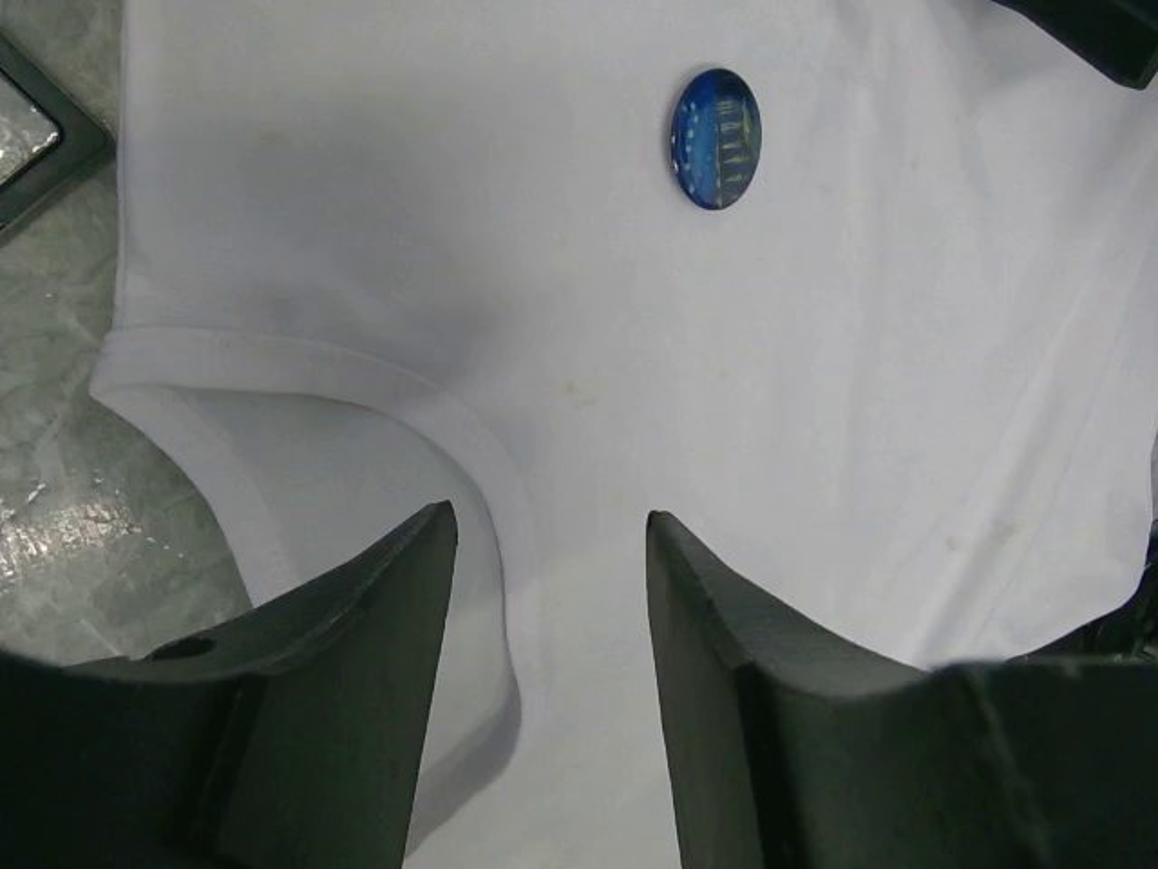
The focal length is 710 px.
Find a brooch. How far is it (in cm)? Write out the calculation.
Pixel: (715, 138)
Edges: (716, 69), (716, 209)
Size in pixels = 209 - 69 = 140 px
Real size ≈ 4.3 cm
Depth = focal length × real size / size in pixels = 710 × 4.3 / 140 = 21.8 cm
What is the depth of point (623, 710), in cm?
29.3
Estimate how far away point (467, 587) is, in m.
0.238
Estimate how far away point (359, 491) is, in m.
0.210
